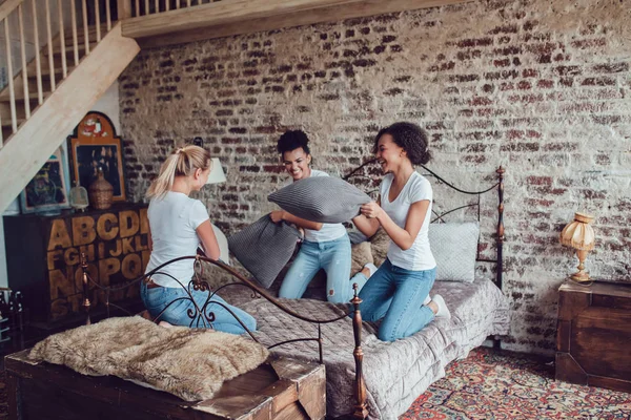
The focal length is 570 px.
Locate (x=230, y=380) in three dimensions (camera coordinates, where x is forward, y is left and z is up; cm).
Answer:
(269, 40, -81)

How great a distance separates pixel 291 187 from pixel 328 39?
2.47m

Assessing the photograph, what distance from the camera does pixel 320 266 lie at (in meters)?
4.61

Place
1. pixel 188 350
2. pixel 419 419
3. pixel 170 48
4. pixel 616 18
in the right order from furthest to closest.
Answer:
pixel 170 48 > pixel 616 18 > pixel 419 419 > pixel 188 350

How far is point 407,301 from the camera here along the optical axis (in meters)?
3.56

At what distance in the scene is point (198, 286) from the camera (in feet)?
10.9

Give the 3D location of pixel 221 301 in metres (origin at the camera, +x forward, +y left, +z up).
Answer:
(3.48, 0.58, -0.57)

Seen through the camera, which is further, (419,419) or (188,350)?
(419,419)

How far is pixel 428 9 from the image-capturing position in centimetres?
490

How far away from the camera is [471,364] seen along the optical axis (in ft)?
14.8

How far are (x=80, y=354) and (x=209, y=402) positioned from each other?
0.82 metres

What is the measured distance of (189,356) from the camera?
264 cm

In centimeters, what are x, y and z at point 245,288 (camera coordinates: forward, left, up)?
(475, 59, -66)

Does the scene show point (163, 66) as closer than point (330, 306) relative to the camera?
No

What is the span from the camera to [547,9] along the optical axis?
444 cm

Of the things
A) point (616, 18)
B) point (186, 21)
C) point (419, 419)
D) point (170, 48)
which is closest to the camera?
point (419, 419)

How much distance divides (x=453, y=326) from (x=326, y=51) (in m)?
2.94

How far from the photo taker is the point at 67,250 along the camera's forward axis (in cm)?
574

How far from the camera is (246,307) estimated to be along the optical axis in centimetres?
409

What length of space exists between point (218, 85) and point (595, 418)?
186 inches

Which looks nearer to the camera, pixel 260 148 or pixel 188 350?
pixel 188 350

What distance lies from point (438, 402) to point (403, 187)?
1.47 meters

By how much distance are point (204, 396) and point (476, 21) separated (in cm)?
376
